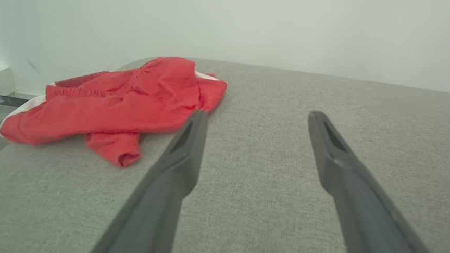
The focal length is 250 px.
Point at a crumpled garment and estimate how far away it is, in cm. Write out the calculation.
Location: (123, 100)
Opposite edges: (13, 142), (225, 92)
Size in the image = √((225 − 13)² + (142 − 92)²) = 218 px
Real size ≈ 25.4 cm
Depth = focal length × real size / size in the image = 250 × 25.4 / 218 = 29.1 cm
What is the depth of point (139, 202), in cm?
6.5
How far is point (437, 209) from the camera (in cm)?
22.4
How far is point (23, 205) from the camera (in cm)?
21.4
